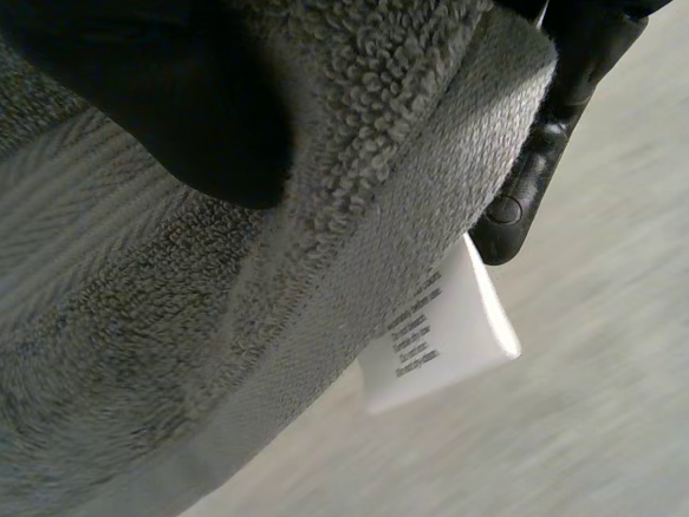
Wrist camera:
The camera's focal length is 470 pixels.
Between the surface at <615, 397> and the surface at <564, 397>, the distance is 6.0 centimetres.
Measured from the camera, the surface at <395, 493> is 55.8 centimetres away.
The estimated depth of the surface at <279, 515> from the camera is 55.2 centimetres.
